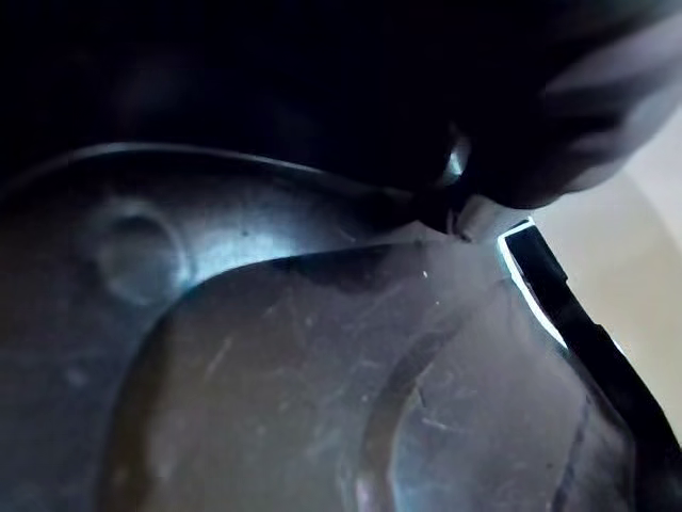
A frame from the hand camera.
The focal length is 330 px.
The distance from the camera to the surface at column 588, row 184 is 7.4 centimetres.
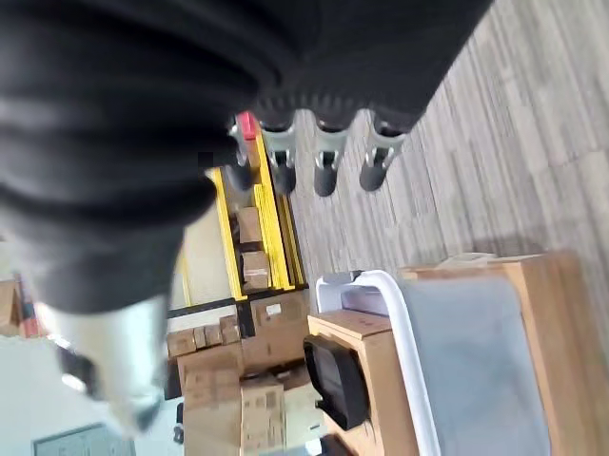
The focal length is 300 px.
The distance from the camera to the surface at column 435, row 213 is 113.7 centimetres.
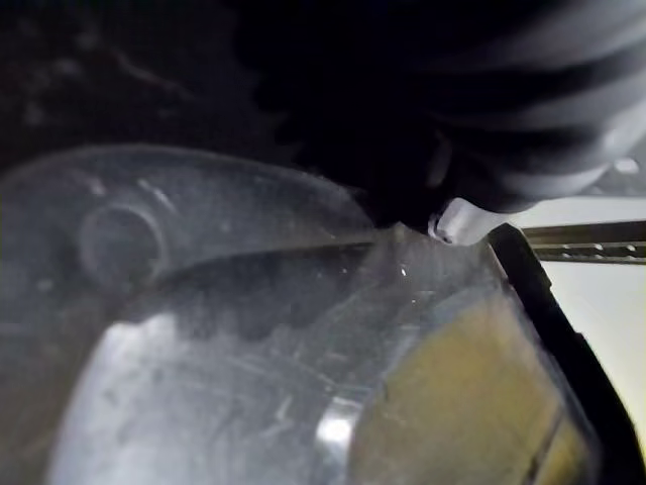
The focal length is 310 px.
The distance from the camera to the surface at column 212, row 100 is 7.6 centimetres.
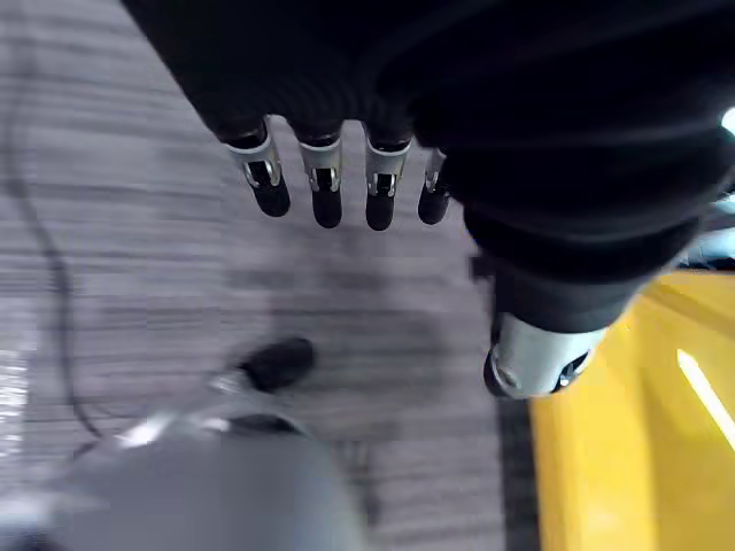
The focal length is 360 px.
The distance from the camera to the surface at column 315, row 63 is 10.5 centimetres.
